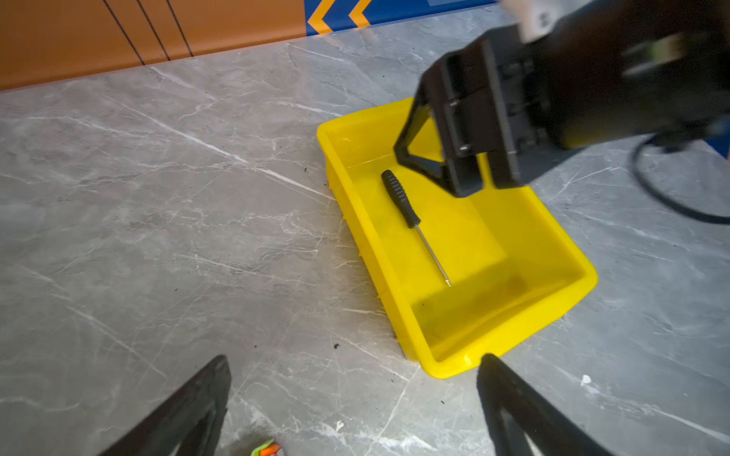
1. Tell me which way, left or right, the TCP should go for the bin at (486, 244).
Right.
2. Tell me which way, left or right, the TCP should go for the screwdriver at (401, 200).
Right.
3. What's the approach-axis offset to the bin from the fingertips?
19.7 cm.
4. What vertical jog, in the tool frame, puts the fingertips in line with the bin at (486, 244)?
Down: 6.8 cm.
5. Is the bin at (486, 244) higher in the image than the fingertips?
Yes.
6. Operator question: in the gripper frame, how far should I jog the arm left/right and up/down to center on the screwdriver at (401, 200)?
Right: 5.4 cm, down: 2.4 cm.
